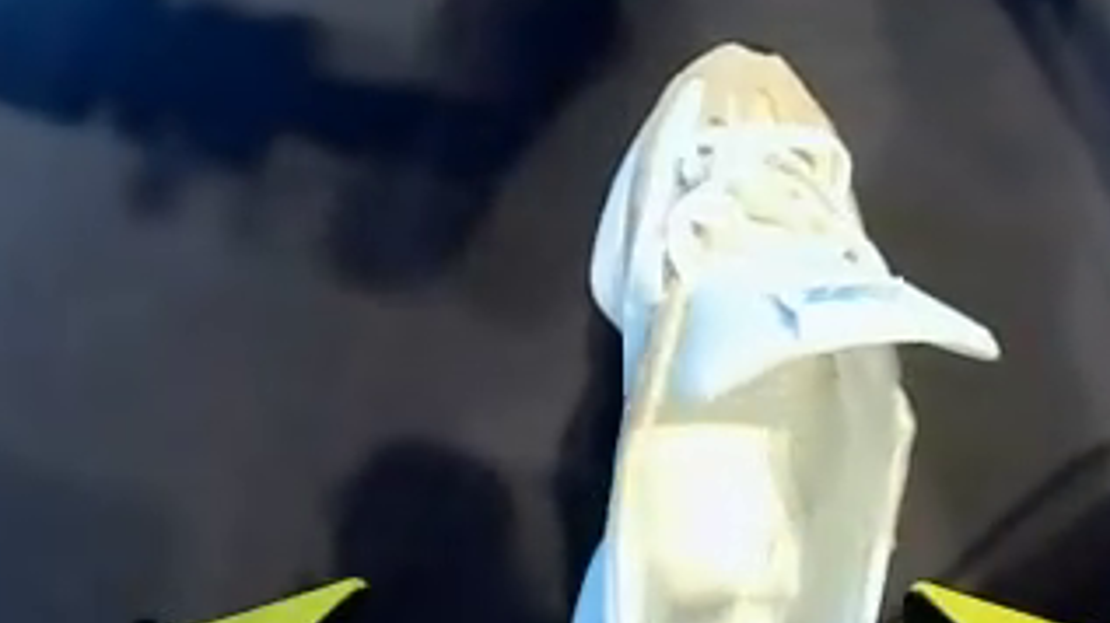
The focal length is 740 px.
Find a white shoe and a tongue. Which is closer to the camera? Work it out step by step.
White shoe: at (726, 614), depth ≈ 24.8 cm
Tongue: at (740, 330), depth ≈ 16.6 cm
Depths: 16.6 < 24.8
Closer: tongue
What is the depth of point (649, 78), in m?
0.349
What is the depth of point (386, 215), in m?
0.308
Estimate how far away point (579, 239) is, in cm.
31.8
